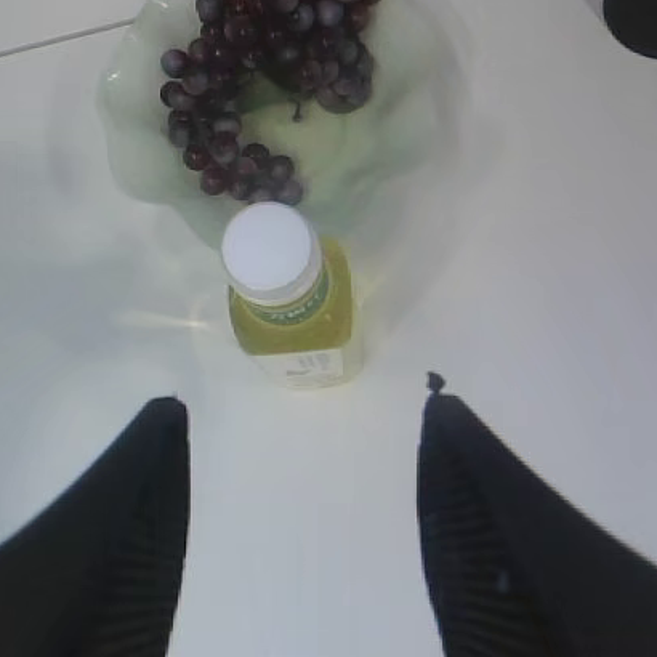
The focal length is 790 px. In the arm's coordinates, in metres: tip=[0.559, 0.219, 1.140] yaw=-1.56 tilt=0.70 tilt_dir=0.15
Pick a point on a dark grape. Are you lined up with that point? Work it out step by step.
Dark grape: pixel (175, 63)
Going straight down, the gripper lands at: (365, 499)
Gap right in the image ≈ -0.117 m
Gap up in the image ≈ 0.271 m
Image right, in the arm's axes = (cos(yaw), sin(yaw)) = (cos(-1.56), sin(-1.56)) = (0.011, -1.000)
Image up, in the arm's axes = (-sin(yaw), cos(yaw)) = (1.000, 0.011)
Move = gap right · image right + gap up · image up = -0.117 · (0.011, -1.000) + 0.271 · (1.000, 0.011) = (0.270, 0.120) m
Goal = tip + move = (0.559, 0.219) + (0.270, 0.120) = (0.829, 0.339) m
Length of the move = √(0.270² + 0.120²) = 0.295 m
Lined up (within 0.02 m)? 0.295 ≥ 0.02, so no
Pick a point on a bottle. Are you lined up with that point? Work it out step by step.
Bottle: pixel (292, 303)
Going straight down, the gripper lands at: (365, 499)
Gap right in the image ≈ -0.024 m
Gap up in the image ≈ 0.075 m
Image right, in the arm's axes = (cos(yaw), sin(yaw)) = (cos(-1.56), sin(-1.56)) = (0.011, -1.000)
Image up, in the arm's axes = (-sin(yaw), cos(yaw)) = (1.000, 0.011)
Move = gap right · image right + gap up · image up = -0.024 · (0.011, -1.000) + 0.075 · (1.000, 0.011) = (0.075, 0.025) m
Goal = tip + move = (0.559, 0.219) + (0.075, 0.025) = (0.634, 0.244) m
Length of the move = √(0.075² + 0.025²) = 0.079 m
Lined up (within 0.02 m)? 0.079 ≥ 0.02, so no
